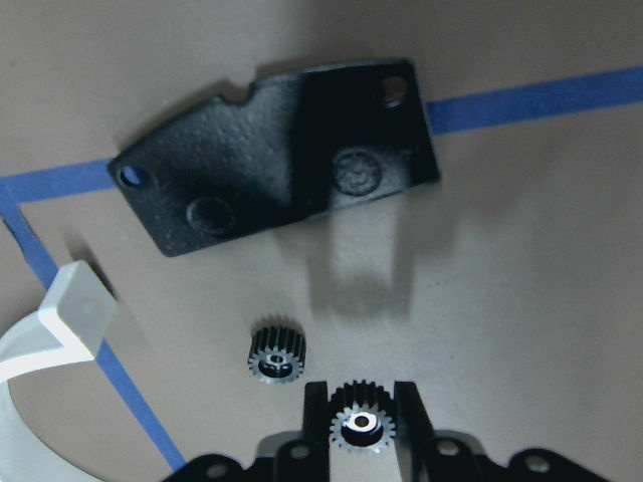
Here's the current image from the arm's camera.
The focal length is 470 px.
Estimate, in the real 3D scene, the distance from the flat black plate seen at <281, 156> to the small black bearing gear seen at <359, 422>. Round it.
They're about 0.08 m apart.
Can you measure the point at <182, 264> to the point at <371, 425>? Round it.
The distance is about 0.08 m.
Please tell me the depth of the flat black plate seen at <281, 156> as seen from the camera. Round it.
Close to 0.13 m.
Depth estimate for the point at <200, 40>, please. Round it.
Depth: 0.12 m.
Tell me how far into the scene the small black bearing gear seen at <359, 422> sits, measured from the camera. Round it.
Looks like 0.13 m.
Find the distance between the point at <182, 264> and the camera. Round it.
Roughly 0.16 m.
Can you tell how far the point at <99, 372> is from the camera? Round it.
0.20 m or so.
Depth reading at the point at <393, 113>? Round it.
Roughly 0.12 m.
